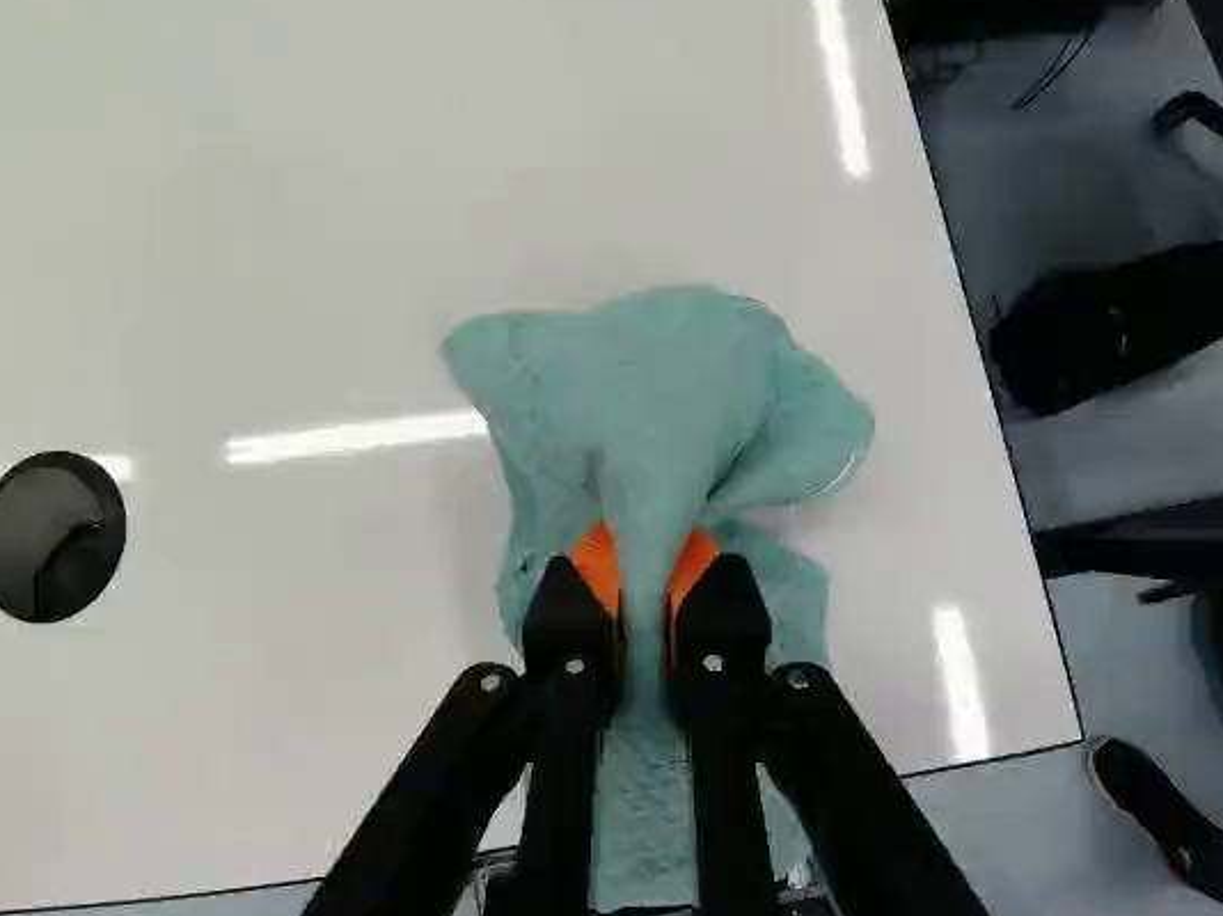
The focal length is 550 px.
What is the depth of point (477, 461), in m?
0.284
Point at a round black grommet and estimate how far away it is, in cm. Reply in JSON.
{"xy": [51, 539], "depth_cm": 28.0}
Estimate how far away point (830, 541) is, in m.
0.276
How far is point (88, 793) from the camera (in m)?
0.266
